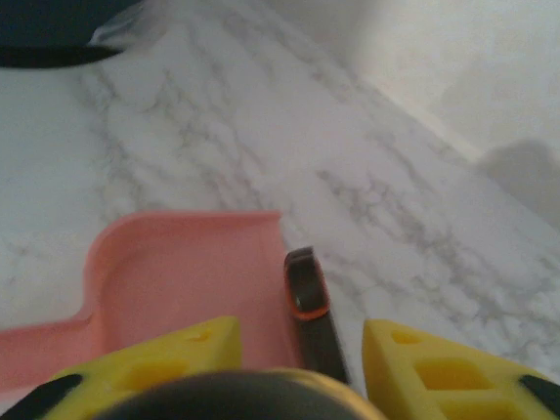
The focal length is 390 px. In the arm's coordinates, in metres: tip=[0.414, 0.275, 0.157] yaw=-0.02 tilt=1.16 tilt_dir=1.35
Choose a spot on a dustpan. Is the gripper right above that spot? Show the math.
Dustpan: pixel (182, 278)
Where the gripper would land: (187, 419)
Offset right in the image: about -0.017 m
Offset up in the image: about 0.072 m
Image right, in the arm's axes = (cos(yaw), sin(yaw)) = (cos(-0.02), sin(-0.02)) = (1.000, -0.020)
Image up, in the arm's axes = (-sin(yaw), cos(yaw)) = (0.020, 1.000)
Move = offset right * image right + offset up * image up = -0.017 * (1.000, -0.020) + 0.072 * (0.020, 1.000) = (-0.016, 0.072) m
Goal = tip + move = (0.414, 0.275) + (-0.016, 0.072) = (0.398, 0.347) m
Length of the move = sqrt((-0.016)^2 + 0.072^2) = 0.074 m
Lined up (within 0.02 m)? 0.074 >= 0.02, so no
